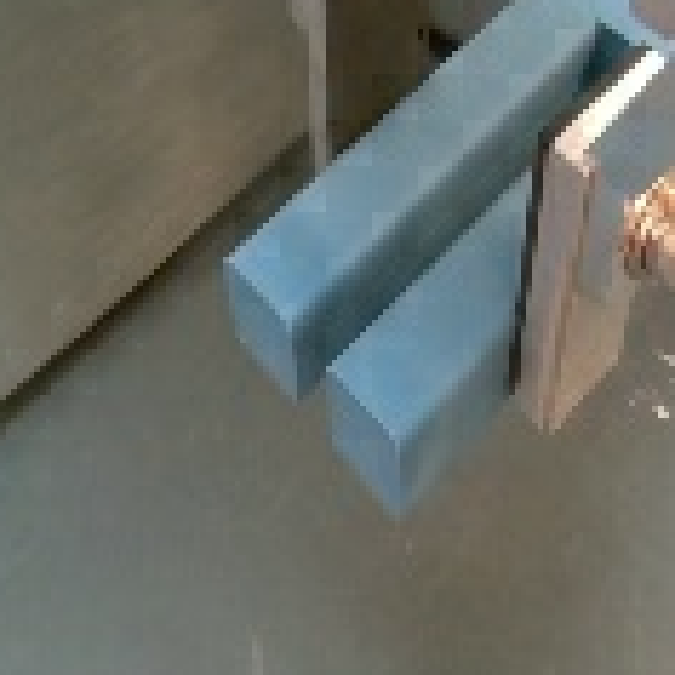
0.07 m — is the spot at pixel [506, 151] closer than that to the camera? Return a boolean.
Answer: False
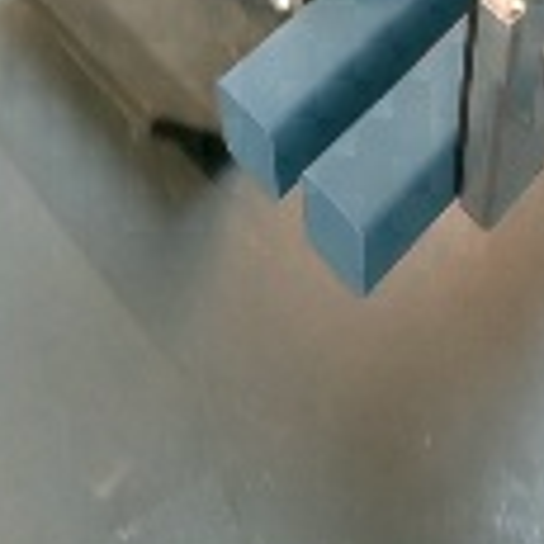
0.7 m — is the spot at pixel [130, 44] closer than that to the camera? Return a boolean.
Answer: True
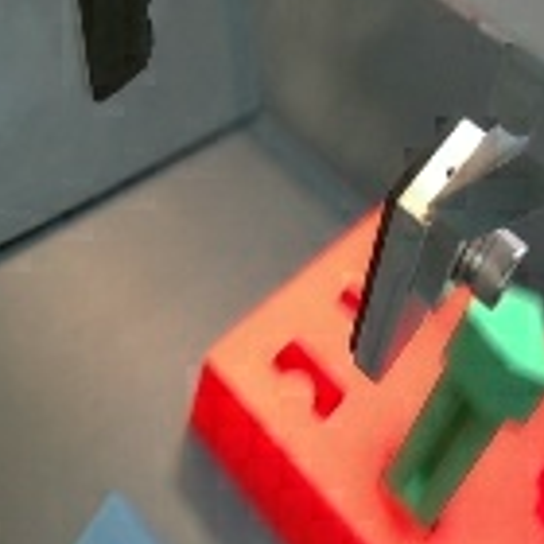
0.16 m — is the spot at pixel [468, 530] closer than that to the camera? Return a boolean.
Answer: False
